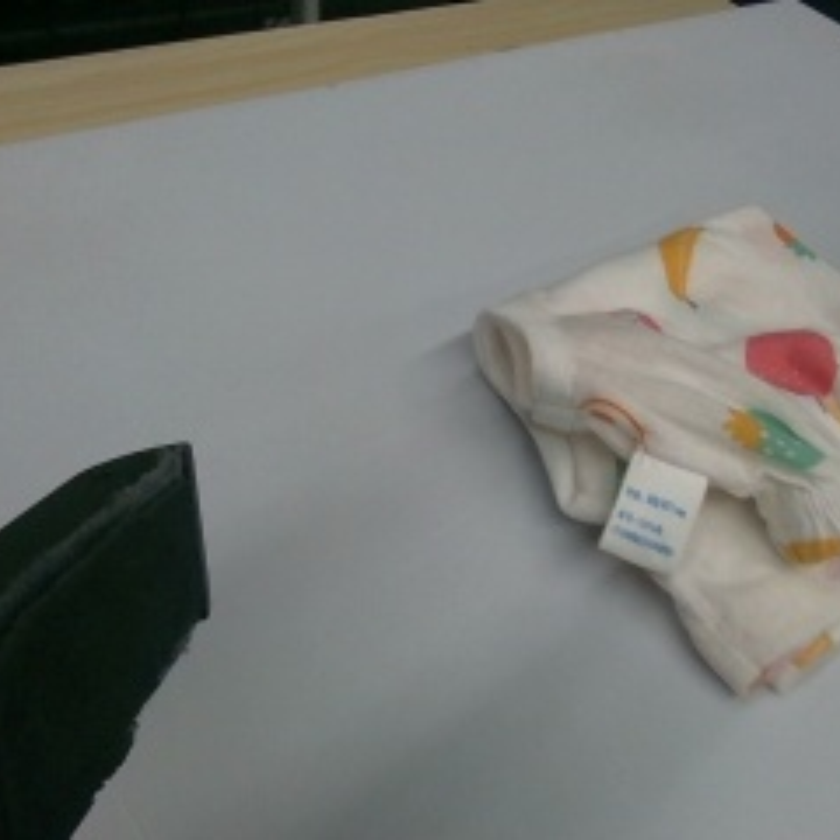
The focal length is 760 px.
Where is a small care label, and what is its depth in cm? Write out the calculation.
Pixel: (649, 526)
Edge pixels: (635, 560), (672, 465)
Apparent size = √((672 − 635)² + (560 − 465)²) = 102 px
True size ≈ 2.6 cm
Depth = focal length × true size / apparent size = 760 × 2.6 / 102 = 19.4 cm
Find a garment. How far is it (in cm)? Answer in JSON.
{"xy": [712, 358], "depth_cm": 21.1}
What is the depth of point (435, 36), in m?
0.449
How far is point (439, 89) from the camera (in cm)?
36.1
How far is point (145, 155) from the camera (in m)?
0.282
